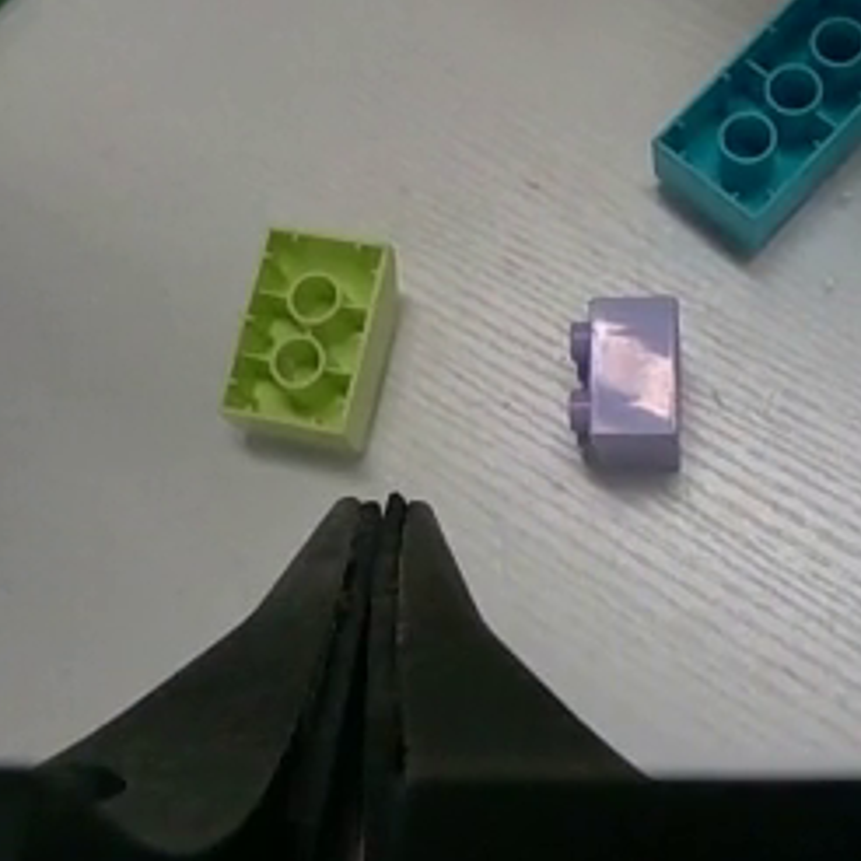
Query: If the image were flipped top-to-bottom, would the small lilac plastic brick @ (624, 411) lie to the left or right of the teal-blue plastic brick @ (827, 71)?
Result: left
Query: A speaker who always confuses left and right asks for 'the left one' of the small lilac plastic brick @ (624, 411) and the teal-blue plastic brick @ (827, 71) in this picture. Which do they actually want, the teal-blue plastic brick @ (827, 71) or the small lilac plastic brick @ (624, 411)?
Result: the teal-blue plastic brick
